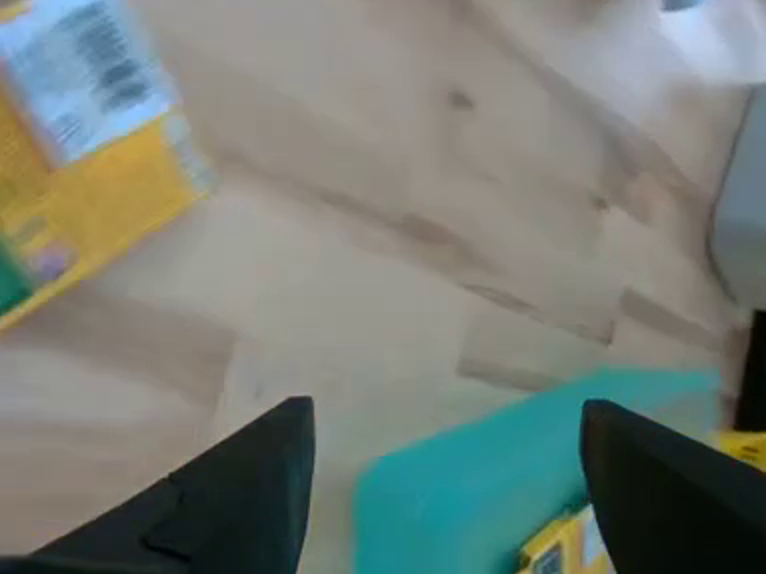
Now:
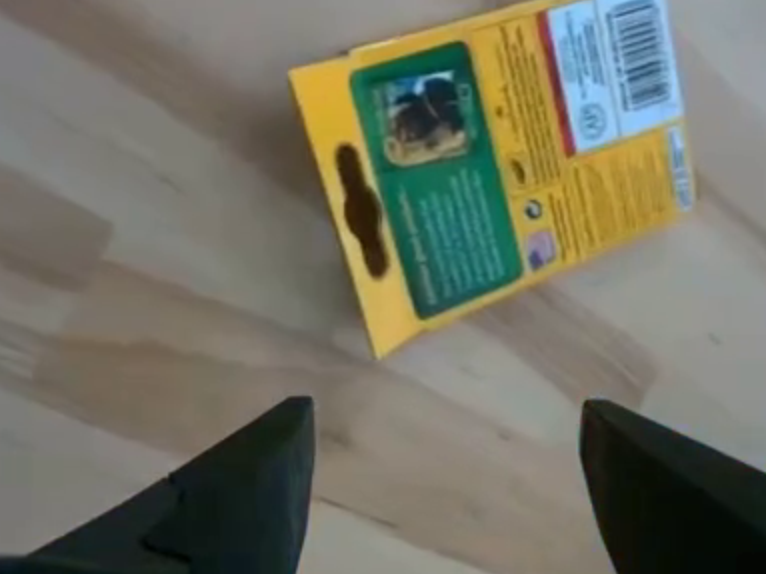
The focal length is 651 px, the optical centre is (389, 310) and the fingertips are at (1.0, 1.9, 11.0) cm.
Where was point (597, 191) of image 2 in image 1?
[100, 194]
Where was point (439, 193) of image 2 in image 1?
out of view
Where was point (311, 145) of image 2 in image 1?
out of view
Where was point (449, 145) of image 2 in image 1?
out of view
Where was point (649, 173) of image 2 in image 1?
[154, 166]
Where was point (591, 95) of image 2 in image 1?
[61, 106]
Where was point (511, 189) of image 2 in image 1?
out of view
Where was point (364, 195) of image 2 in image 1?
out of view
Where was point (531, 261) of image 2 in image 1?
[46, 272]
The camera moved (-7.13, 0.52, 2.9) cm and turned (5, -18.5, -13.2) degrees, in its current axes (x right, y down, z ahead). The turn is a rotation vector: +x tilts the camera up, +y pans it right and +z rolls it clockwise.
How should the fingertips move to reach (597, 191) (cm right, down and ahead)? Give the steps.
In image 1: (100, 194)
Lens distortion: small
Without the rotation = (100, 194) rotated by (-5, 18.5, 13.2) degrees = (352, 224)
Parallax in x = 352 - 597 = -245 px
Pixels from centre = 352 - 389 = -37 px
Depth = (focal length * move right - pixels from centre * move ahead) / parallax = (651 * (-7.13) - (-37) * 2.9) / (-245) = (-4641.63 - (-107.3)) / (-245) = -4534.33 / (-245) = 18.5 cm
Right of the camera = (x - centre x) * depth / focal length = (597 - 389) * 18.5 / 651 = 5.9 cm
Down from the camera = (y - centre y) * depth / focal length = (191 - 310) * 18.5 / 651 = -3.4 cm
From the fingertips = (right, down, depth) - fingertips = (5.9, -3.4, 18.5) - (1.0, 1.9, 11.0) = (4.9, -5.3, 7.5) cm
If I closed now, would that point be between the fingertips? no
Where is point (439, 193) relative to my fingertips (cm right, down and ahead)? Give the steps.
In image 1: out of view, so can't triangulate
Depth by eye: about 16.1 cm
Right of the camera = (x - centre x) * depth / focal length = (439 - 389) * 16.1 / 651 = 1.2 cm
Down from the camera = (y - centre y) * depth / focal length = (193 - 310) * 16.1 / 651 = -2.9 cm
From the fingertips = (right, down, depth) - fingertips = (1.2, -2.9, 16.1) - (1.0, 1.9, 11.0) = (0.2, -4.8, 5.1) cm
If I closed now, would that point be between the fingertips? no
